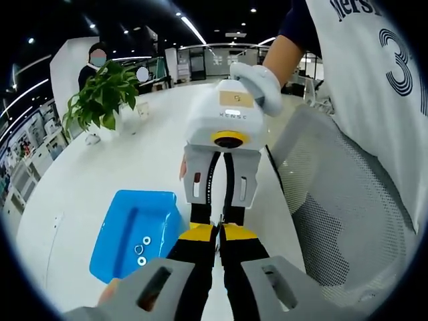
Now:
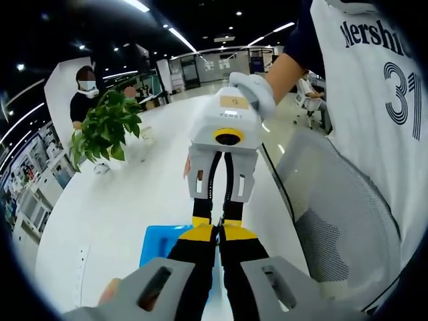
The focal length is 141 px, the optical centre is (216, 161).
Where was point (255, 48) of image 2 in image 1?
[265, 48]
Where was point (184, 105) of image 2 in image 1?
[185, 91]
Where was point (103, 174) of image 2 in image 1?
[93, 145]
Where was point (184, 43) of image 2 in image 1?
[194, 34]
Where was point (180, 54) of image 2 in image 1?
[190, 45]
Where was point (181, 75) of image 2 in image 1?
[188, 66]
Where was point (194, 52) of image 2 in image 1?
[203, 44]
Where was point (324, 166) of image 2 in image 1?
[326, 146]
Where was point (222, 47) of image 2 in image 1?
[232, 43]
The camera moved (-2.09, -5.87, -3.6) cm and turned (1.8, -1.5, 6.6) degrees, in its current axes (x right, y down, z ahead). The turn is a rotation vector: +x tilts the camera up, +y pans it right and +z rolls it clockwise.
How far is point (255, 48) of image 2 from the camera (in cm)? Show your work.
Same point in image 1: (265, 48)
Lens distortion: too large to triangulate
Depth ~ 435.4 cm
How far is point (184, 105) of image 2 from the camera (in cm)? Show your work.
Same point in image 1: (185, 91)
Lens distortion: too large to triangulate
Depth ~ 124.3 cm
